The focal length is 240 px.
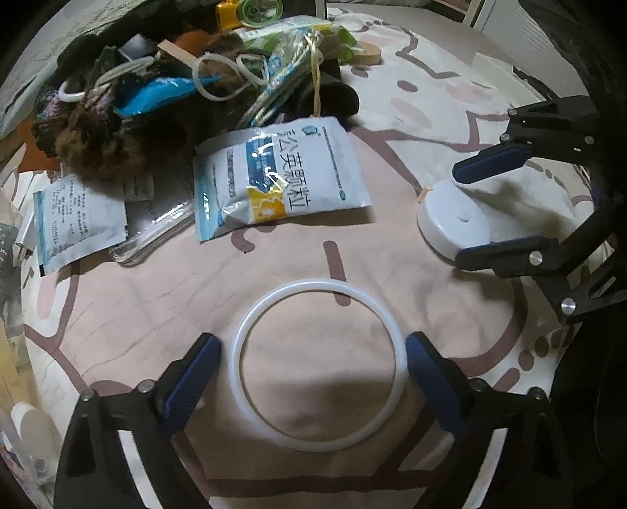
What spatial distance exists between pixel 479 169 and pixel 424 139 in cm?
5.9

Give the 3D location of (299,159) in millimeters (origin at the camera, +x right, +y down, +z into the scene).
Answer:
(-6, -58, 119)

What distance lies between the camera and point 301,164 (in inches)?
4.68

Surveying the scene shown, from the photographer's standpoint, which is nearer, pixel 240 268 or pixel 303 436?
pixel 303 436

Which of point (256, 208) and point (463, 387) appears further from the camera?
point (256, 208)

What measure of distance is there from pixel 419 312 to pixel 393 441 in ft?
0.221

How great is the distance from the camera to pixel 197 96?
0.095 meters

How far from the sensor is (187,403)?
71 millimetres

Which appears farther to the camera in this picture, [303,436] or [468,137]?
[468,137]

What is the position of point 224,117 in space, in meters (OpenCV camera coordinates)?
(-0.052, -0.090, 0.117)

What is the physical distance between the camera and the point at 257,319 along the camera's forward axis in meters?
0.111

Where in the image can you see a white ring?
(318,364)

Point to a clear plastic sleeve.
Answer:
[157, 231]

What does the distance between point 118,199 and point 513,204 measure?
0.928 ft

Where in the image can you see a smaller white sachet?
[77,223]

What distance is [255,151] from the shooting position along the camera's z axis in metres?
0.119

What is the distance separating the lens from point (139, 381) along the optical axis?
0.097 meters

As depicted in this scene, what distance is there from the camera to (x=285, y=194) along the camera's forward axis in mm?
117

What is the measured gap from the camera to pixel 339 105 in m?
0.139

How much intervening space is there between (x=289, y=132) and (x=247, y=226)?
60 millimetres
